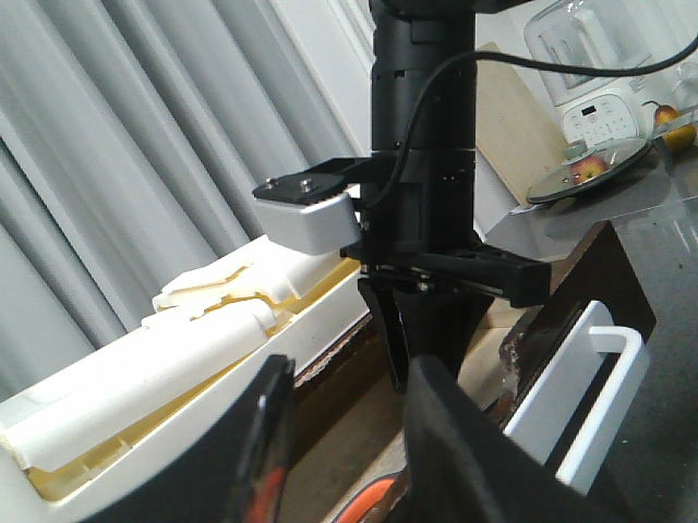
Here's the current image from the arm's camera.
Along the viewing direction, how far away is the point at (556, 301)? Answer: roughly 28.8 centimetres
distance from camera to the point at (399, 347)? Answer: roughly 29.8 centimetres
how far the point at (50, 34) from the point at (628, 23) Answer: roughly 112.4 centimetres
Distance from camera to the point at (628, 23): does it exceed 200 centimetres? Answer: no
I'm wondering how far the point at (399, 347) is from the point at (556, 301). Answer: roughly 8.7 centimetres
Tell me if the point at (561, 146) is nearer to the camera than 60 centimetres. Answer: no
